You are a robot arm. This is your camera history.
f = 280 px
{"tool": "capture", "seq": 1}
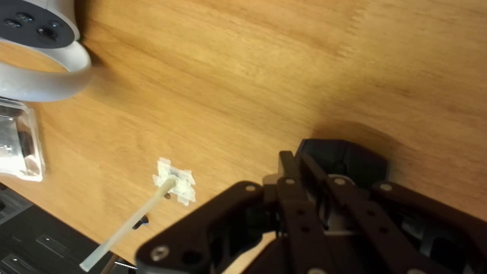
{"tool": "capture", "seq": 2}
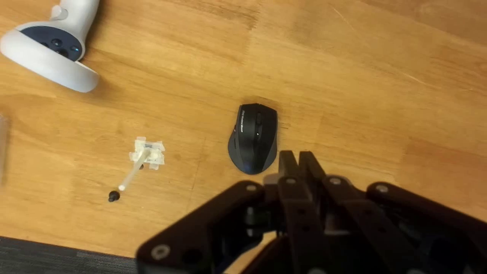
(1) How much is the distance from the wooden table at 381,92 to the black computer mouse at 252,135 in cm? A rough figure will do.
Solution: 20 centimetres
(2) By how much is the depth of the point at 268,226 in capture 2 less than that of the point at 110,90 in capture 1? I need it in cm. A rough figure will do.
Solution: 13 centimetres
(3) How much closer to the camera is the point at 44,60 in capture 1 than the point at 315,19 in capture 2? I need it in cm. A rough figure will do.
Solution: 11 centimetres
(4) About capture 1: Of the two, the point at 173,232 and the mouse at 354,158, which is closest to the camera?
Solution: the point at 173,232
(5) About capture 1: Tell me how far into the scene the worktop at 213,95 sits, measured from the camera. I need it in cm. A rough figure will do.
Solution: 21 centimetres
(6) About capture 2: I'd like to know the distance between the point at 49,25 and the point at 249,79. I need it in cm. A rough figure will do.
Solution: 24 centimetres
